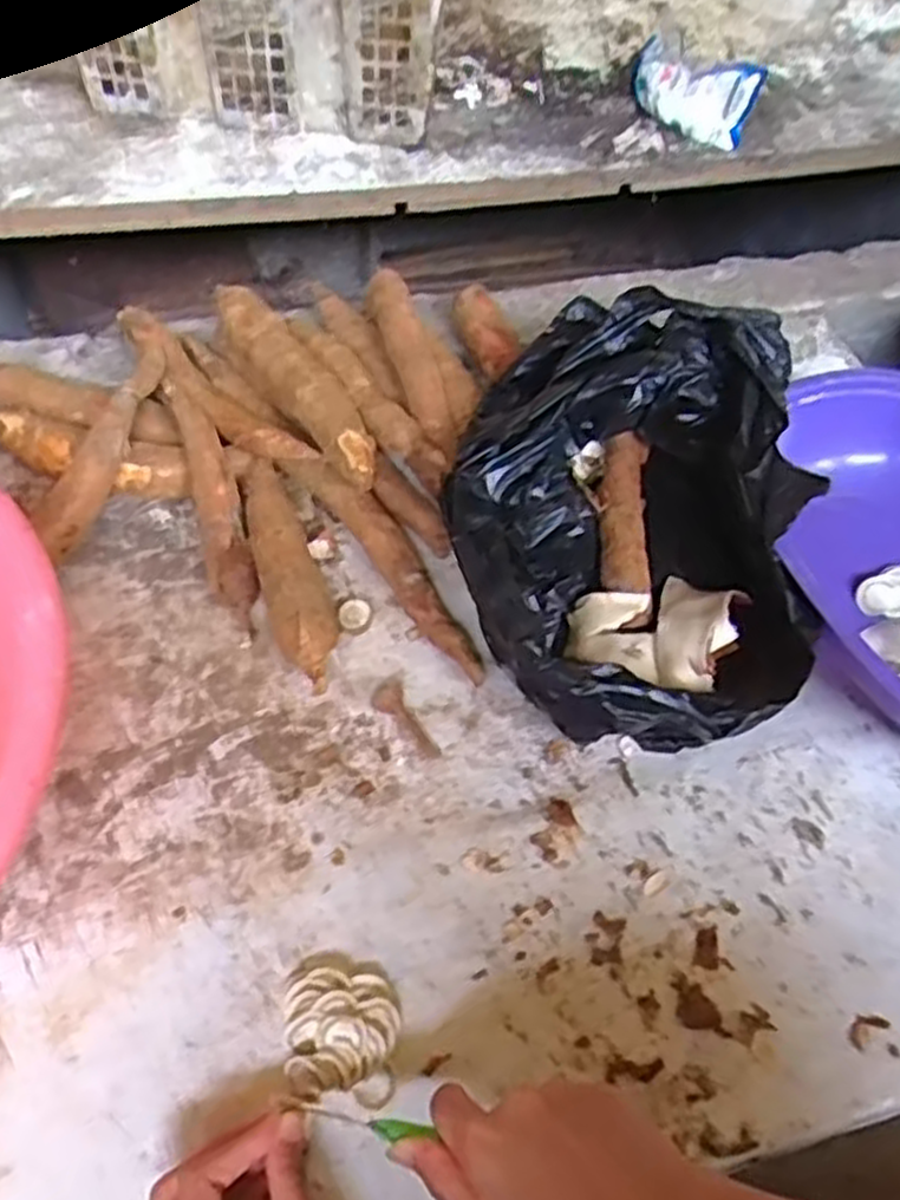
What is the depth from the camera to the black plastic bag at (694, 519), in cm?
56.3
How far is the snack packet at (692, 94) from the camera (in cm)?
87.1
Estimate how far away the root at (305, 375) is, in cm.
64.1
